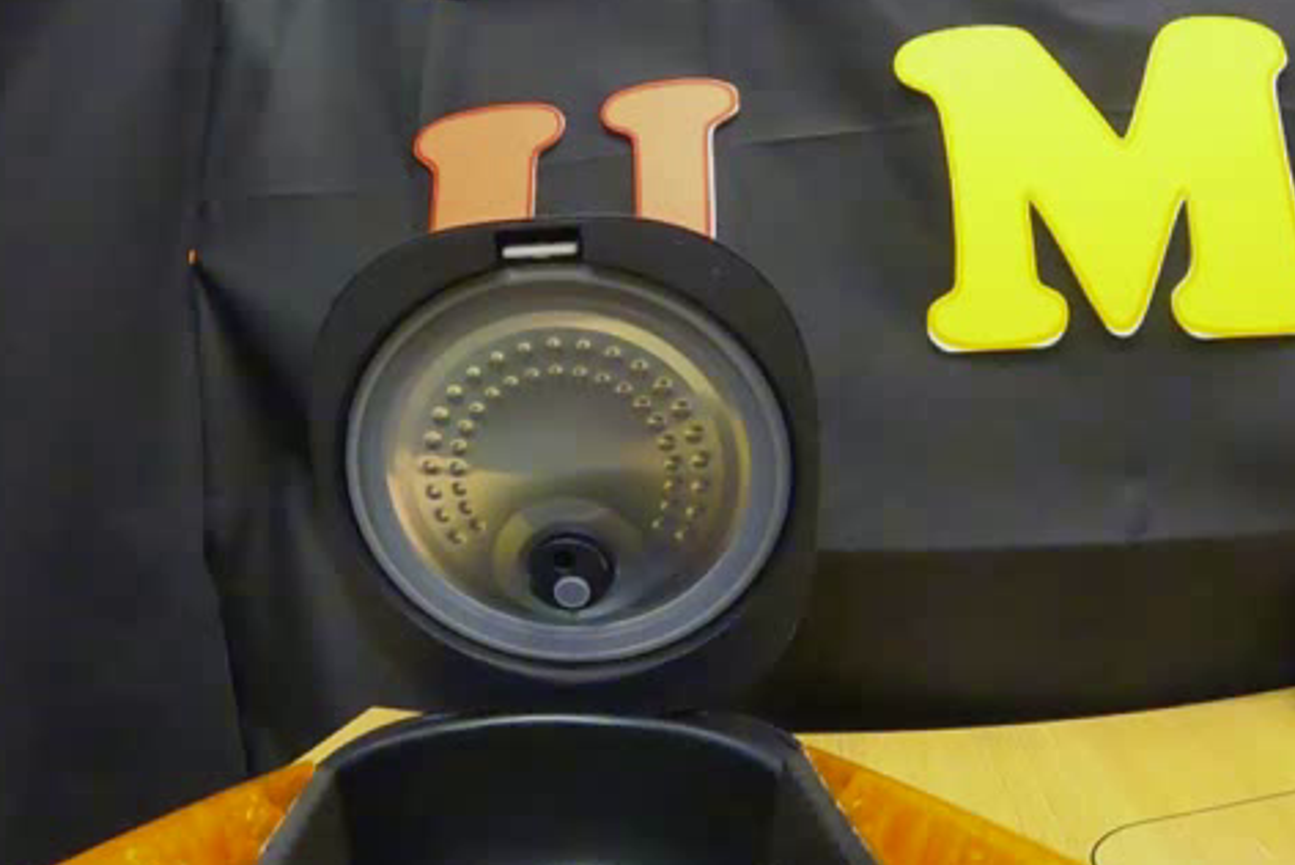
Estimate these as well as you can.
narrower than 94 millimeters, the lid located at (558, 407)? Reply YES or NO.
NO
